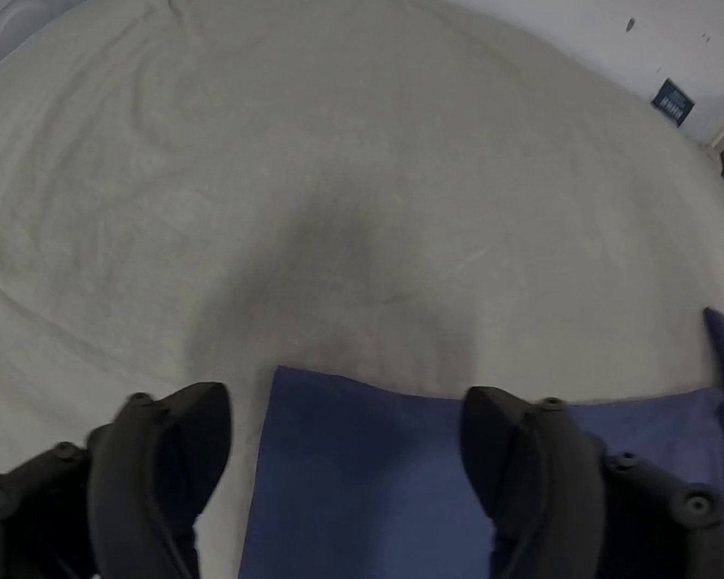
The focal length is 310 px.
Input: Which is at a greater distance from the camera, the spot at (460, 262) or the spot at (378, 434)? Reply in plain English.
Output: Comparing how far the spot at (460, 262) and the spot at (378, 434) are from the camera, the farther is the spot at (460, 262).
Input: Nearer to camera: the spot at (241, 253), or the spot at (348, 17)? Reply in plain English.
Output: In this photo, of the spot at (241, 253) and the spot at (348, 17), the one closer to the camera is the spot at (241, 253).
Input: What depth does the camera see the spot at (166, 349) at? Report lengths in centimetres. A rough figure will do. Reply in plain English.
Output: The camera is separated from the spot at (166, 349) by 13 centimeters.
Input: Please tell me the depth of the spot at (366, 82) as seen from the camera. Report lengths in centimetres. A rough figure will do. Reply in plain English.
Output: In this image, the depth of the spot at (366, 82) is roughly 23 centimeters.
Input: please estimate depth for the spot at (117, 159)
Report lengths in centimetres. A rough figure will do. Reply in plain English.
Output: Seen from the camera, the spot at (117, 159) lies at a depth of 16 centimeters.
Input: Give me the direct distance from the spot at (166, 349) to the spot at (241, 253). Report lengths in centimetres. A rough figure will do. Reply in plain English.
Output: The spot at (241, 253) lies at a distance from the spot at (166, 349) of about 6 centimeters.
